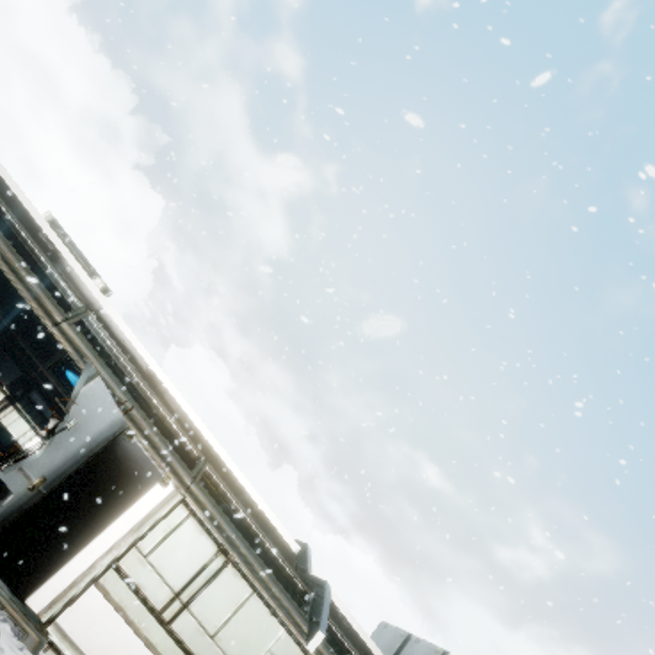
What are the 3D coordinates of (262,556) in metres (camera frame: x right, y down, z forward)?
(-1.73, 5.84, 14.36)

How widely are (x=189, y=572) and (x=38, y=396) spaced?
30.7 feet

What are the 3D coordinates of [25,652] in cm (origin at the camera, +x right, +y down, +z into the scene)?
(-385, 412, 690)

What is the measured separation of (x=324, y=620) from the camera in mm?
10740

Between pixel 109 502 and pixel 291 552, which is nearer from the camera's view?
pixel 109 502

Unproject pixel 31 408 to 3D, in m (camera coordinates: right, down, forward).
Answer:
(-8.60, 2.34, 15.75)

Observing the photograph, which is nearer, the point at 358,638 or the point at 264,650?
the point at 264,650

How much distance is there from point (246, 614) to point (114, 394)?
4356mm

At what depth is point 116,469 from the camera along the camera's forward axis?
9.01 m

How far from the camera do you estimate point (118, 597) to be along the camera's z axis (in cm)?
855

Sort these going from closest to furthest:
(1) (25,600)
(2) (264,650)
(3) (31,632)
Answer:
(3) (31,632) < (1) (25,600) < (2) (264,650)

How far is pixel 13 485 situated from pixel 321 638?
6122 millimetres

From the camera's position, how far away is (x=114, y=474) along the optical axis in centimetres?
898

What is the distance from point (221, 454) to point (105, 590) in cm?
471

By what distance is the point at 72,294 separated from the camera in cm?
1110

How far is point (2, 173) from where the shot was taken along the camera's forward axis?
1167 cm

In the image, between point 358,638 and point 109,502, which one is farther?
point 358,638

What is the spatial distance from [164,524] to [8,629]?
312 cm

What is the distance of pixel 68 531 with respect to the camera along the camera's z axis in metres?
8.49

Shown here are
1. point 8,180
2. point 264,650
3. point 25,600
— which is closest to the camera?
point 25,600

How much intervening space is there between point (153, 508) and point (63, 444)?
1.90 metres

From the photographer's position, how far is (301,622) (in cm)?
1054

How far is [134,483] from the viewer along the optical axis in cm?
911
